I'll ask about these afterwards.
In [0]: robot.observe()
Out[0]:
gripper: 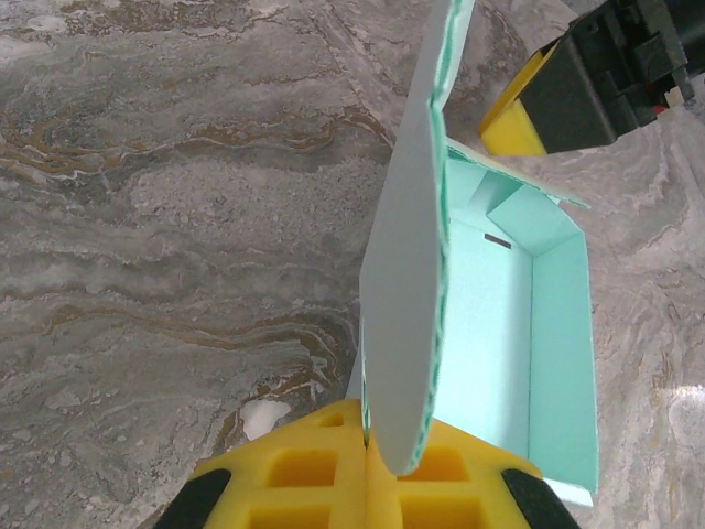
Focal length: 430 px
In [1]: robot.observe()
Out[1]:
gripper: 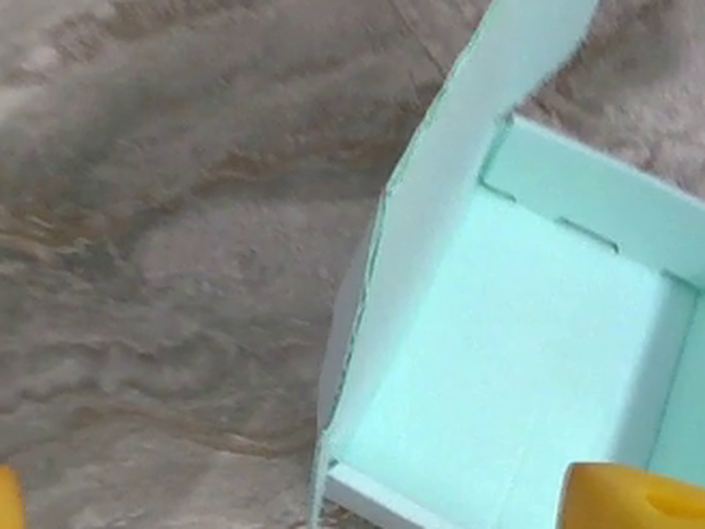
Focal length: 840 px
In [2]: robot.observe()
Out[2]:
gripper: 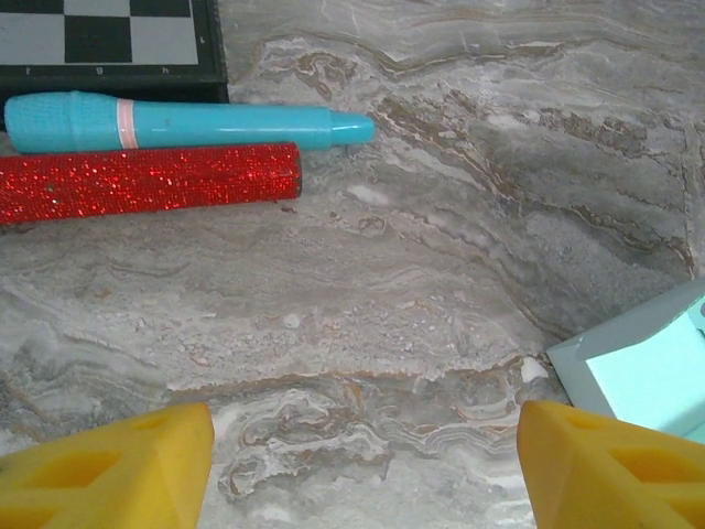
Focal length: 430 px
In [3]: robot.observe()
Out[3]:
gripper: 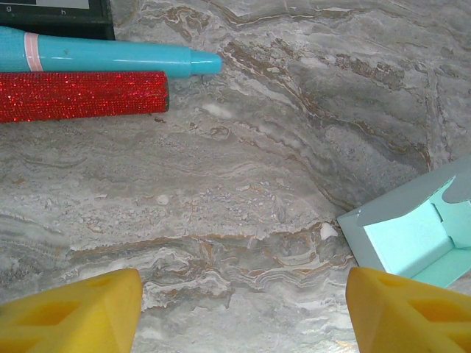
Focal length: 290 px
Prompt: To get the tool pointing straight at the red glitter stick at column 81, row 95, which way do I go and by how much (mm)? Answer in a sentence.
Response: Before approaching the red glitter stick at column 81, row 95, the arm must first move 138 mm to the left and 29 mm up.

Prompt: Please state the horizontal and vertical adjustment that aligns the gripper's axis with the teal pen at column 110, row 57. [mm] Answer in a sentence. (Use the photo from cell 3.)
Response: In the wrist camera view, aligning the jaws with the teal pen at column 110, row 57 takes a move of 122 mm to the left and 57 mm up.

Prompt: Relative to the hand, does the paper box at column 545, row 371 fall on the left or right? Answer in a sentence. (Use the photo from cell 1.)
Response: The paper box at column 545, row 371 lies to the gripper's right.

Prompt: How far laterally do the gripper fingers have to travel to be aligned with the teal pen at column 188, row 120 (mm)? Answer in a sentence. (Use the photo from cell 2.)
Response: Relative to the jaws, the side-to-side position of the teal pen at column 188, row 120 is 116 mm to the left.

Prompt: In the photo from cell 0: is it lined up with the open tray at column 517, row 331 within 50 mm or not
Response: no

